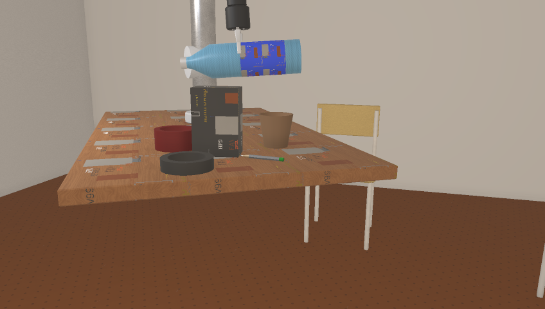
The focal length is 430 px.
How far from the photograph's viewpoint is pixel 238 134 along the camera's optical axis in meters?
0.941

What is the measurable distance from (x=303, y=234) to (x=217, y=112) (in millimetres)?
2075

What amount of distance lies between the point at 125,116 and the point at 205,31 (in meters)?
0.462

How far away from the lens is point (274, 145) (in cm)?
103.9

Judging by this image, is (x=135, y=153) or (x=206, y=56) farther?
(x=206, y=56)

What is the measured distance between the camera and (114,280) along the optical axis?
2.259 metres

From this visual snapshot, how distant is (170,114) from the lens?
163.1cm

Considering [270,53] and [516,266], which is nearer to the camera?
[270,53]

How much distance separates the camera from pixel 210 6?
1.355m

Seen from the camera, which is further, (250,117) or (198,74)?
(250,117)

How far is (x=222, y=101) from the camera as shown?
920 mm

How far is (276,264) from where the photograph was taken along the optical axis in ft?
8.022

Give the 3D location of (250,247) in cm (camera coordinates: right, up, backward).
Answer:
(-13.4, -57.9, -266.6)

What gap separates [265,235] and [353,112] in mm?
1016

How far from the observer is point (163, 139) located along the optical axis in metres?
0.986

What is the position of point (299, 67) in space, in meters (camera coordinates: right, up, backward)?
(0.068, 0.223, -1.096)

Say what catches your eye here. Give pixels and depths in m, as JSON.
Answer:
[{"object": "pencil", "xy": [264, 158], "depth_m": 0.923}, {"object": "cup", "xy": [276, 129], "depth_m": 1.024}, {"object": "box", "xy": [217, 120], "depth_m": 0.930}]

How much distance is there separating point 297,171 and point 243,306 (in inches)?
55.04
